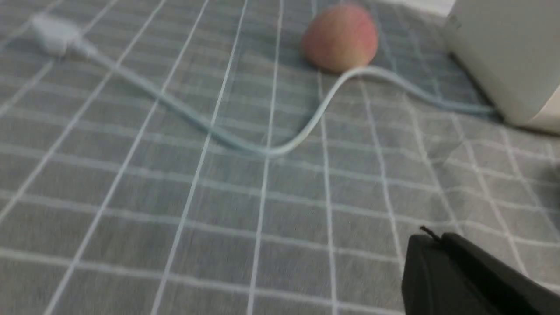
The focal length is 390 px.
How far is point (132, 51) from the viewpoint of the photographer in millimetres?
388

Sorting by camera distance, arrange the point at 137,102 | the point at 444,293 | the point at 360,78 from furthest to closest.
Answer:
the point at 360,78 > the point at 137,102 > the point at 444,293

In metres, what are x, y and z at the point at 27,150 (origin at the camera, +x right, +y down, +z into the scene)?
(-0.172, -0.008, 0.268)

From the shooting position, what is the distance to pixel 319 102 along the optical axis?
0.39 metres

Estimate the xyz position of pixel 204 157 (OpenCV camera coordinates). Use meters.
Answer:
(-0.059, -0.003, 0.300)

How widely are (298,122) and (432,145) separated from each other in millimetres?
133

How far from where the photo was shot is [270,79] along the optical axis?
0.40 m

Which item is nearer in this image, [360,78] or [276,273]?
[276,273]

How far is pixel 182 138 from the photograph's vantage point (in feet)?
1.02

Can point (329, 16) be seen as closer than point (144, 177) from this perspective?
No

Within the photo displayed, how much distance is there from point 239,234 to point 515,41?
14.43 inches

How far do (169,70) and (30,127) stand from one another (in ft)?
0.44

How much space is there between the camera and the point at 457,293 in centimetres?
8.1

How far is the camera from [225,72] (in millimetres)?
396

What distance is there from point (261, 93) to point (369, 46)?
4.98 inches

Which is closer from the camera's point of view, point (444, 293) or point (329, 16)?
point (444, 293)

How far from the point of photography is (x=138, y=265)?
0.23 metres

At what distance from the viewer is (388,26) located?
58.8 cm

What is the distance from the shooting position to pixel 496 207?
0.33 m

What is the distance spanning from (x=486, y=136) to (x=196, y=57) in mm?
307

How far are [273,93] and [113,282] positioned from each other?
0.761 feet

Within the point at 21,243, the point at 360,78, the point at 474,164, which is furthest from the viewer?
the point at 360,78

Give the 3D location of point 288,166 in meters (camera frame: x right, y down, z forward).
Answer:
(0.005, 0.004, 0.314)
